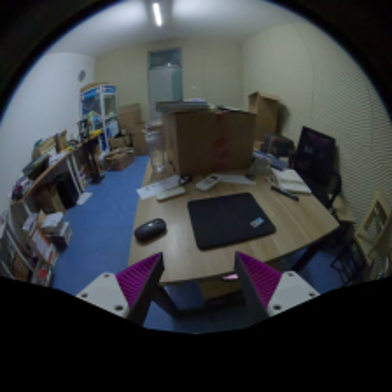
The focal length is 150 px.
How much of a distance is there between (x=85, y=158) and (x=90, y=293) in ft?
10.10

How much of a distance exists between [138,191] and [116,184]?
5.978 feet

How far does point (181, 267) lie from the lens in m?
0.35

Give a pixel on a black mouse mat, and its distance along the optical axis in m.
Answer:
(231, 219), 0.480 m

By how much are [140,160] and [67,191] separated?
5.563 ft

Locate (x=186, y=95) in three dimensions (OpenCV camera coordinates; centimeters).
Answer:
(-23.4, -236.7, 304.9)

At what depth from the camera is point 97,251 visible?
1.16 meters

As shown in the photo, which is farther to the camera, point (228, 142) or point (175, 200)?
point (228, 142)

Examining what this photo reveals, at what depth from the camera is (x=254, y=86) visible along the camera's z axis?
2.47 meters

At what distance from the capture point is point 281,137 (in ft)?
5.92

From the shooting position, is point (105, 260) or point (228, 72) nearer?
point (105, 260)

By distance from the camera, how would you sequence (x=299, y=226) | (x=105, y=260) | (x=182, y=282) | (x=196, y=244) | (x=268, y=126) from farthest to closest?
(x=268, y=126) > (x=105, y=260) > (x=299, y=226) > (x=196, y=244) > (x=182, y=282)

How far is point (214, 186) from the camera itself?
0.66m

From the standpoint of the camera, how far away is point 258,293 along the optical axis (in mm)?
76

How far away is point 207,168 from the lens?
74.0cm

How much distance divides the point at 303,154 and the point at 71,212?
302.1 cm

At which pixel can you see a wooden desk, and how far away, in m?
[298, 231], 0.420 m

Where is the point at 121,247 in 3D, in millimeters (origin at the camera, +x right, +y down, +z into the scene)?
(-684, 476, 1227)

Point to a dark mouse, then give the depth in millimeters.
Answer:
[151, 228], 426 millimeters

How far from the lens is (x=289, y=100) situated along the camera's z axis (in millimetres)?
1637
